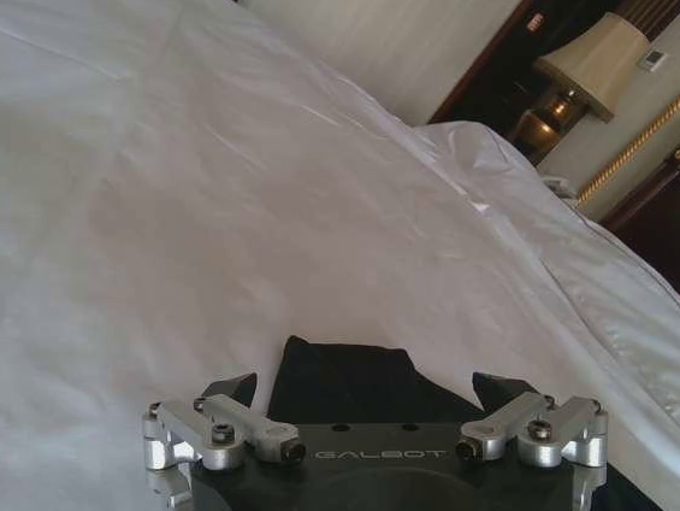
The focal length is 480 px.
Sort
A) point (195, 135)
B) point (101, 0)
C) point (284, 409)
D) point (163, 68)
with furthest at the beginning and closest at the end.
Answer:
point (101, 0), point (163, 68), point (195, 135), point (284, 409)

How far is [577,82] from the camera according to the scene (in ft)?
6.610

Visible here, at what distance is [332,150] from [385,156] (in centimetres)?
18.5

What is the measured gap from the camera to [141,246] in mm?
268

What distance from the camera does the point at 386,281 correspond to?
439mm

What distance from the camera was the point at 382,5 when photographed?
297.3 cm

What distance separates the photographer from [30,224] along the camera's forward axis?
22.8 centimetres

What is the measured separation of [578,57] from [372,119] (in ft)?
4.817

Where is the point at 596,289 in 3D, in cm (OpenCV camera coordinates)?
(45.6, 6.1, 83.8)

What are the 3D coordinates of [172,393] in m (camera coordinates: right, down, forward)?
(-0.076, 0.063, 0.213)

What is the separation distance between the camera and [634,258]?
3.031ft

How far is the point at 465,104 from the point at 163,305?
3.368m

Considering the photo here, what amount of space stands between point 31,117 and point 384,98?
3219mm

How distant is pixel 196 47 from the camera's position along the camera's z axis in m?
0.609

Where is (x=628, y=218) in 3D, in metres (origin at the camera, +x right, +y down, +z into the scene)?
(1.158, -0.147, 1.897)

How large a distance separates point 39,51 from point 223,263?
23.3 centimetres

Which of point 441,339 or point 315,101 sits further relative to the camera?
point 315,101

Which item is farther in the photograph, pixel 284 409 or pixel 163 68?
pixel 163 68

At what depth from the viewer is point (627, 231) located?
189.9cm

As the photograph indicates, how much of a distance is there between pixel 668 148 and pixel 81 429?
7.599 ft

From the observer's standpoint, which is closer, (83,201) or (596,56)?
(83,201)

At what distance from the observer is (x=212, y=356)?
0.805 feet

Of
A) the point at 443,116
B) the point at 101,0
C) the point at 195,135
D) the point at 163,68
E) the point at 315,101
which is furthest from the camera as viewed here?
the point at 443,116
